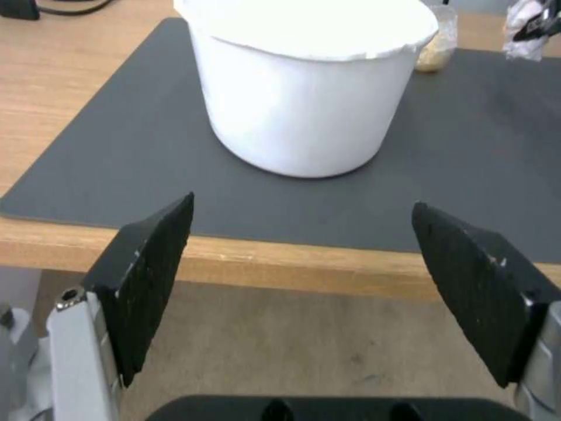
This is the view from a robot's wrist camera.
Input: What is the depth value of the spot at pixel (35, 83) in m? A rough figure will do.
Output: 0.32
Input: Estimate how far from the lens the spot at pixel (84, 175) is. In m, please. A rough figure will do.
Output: 0.23
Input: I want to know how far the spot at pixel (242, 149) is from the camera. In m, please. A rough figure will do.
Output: 0.24
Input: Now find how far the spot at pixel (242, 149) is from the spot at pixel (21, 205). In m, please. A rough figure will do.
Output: 0.17
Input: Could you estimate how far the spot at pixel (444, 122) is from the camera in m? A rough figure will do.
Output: 0.33
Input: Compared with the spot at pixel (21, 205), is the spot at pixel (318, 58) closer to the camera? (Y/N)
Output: Y
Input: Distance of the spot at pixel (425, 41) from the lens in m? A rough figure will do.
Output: 0.20
